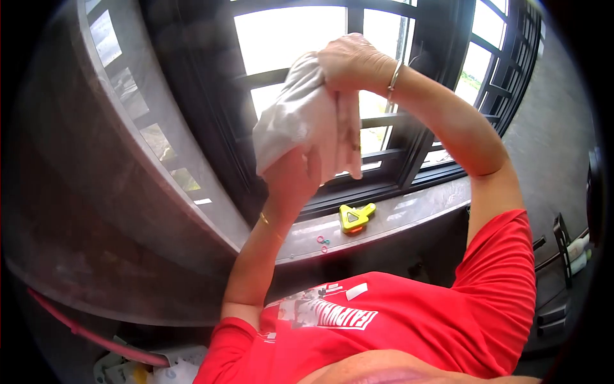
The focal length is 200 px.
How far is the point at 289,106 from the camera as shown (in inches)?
9.56

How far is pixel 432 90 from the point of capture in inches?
6.53

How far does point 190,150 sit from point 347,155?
0.289m

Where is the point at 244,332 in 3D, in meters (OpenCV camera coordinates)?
(-0.077, 0.191, 0.223)

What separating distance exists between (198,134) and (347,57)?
10.31 inches

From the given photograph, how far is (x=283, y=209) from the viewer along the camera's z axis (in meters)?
0.321

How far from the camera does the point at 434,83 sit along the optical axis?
6.43 inches

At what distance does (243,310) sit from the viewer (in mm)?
292

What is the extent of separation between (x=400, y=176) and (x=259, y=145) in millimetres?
506

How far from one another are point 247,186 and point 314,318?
1.143 feet

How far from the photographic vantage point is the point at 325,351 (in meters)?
0.156

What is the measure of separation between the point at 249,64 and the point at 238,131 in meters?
0.149

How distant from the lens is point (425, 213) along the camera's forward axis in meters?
0.605

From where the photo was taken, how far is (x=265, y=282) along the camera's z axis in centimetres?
33.6

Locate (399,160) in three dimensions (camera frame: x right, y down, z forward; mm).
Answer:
(309, -114, 550)

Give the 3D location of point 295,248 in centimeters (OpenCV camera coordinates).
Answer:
(-1.3, 15.0, 57.3)

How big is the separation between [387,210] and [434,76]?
1.489ft

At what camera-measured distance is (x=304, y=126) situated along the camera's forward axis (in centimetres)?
24.4
